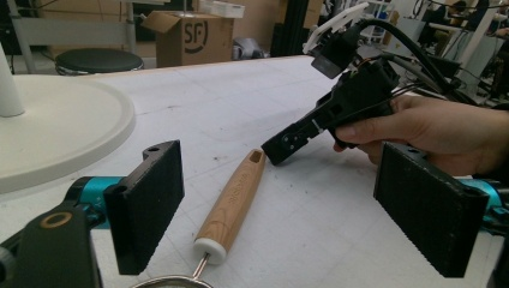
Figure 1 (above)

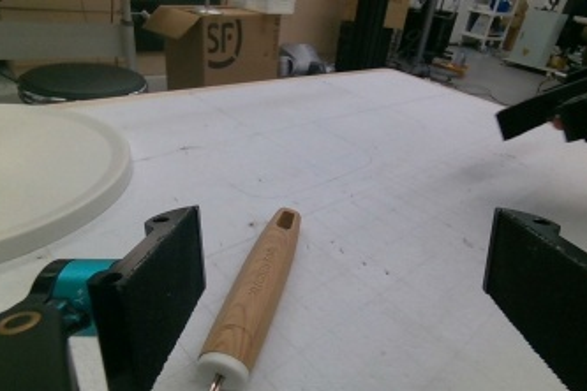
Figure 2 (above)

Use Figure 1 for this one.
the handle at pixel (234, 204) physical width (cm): 2.2
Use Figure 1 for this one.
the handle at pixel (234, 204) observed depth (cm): 18.0
